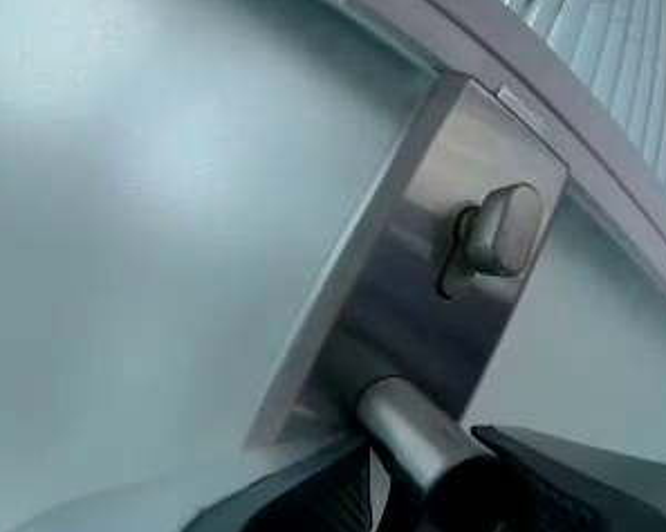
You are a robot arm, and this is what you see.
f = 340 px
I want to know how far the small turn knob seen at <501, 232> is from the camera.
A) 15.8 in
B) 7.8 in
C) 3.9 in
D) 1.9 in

C)

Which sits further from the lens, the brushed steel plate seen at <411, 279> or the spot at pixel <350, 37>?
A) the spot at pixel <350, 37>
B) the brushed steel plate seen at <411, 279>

A)

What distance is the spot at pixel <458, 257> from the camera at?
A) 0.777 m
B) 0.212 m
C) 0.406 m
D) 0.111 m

D)

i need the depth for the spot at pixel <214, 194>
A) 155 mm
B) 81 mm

A)

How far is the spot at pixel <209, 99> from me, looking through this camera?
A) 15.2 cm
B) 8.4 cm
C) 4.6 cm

A)

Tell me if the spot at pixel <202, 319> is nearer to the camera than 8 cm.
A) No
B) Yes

A)

